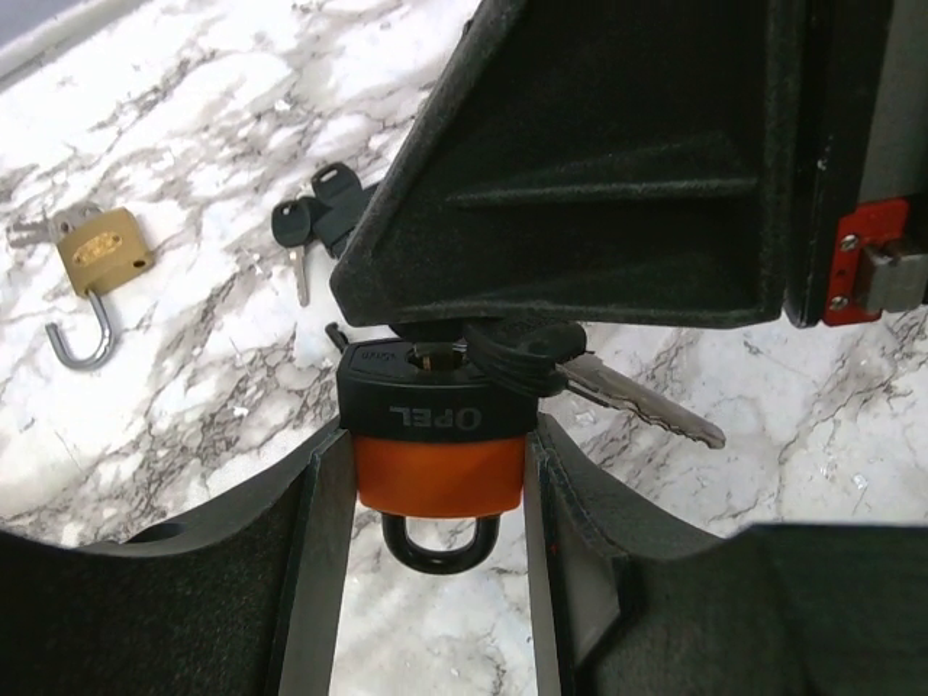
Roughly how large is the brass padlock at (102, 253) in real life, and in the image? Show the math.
Real span ≈ 5.0 cm
Endpoints: (66, 271), (142, 234)
Span in the image = √((142 − 66)² + (271 − 234)²) = 85 px
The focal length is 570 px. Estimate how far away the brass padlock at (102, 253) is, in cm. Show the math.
Distance = focal length × real span / span in the image = 570 × 5.0 / 85 = 33.5 cm
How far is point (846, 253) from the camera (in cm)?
7.3
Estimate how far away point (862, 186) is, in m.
0.07
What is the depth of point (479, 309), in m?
0.11
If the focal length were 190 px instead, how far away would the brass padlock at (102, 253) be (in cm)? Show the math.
Distance = focal length × real span / span in the image = 190 × 5.0 / 85 = 11.2 cm
